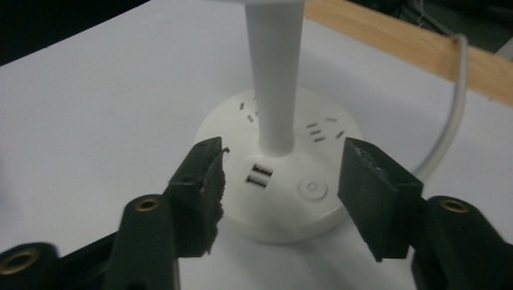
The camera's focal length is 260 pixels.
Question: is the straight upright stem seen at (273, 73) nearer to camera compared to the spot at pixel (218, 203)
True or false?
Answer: false

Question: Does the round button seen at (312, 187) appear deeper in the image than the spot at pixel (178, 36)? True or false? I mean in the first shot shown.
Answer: false

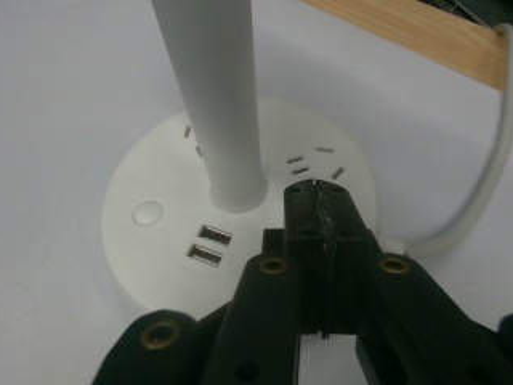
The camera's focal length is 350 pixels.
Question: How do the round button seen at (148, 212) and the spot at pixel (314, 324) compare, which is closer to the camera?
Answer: the spot at pixel (314, 324)

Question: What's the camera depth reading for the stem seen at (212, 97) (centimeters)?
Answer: 9.7cm

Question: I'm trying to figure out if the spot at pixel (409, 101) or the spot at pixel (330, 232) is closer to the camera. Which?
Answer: the spot at pixel (330, 232)

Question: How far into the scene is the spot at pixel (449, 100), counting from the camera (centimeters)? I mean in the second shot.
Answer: 20.9cm

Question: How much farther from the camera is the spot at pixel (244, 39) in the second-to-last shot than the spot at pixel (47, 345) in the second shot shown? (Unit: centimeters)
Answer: 15.0cm

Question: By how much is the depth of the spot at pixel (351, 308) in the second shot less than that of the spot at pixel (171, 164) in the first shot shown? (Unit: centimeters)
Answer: 12.9cm

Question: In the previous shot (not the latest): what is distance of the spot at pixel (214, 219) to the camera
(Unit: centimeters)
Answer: 8.6cm

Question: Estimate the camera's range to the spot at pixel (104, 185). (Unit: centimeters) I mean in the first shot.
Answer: 20.1cm

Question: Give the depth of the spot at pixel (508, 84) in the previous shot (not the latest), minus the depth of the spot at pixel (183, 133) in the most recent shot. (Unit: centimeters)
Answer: 9.0cm

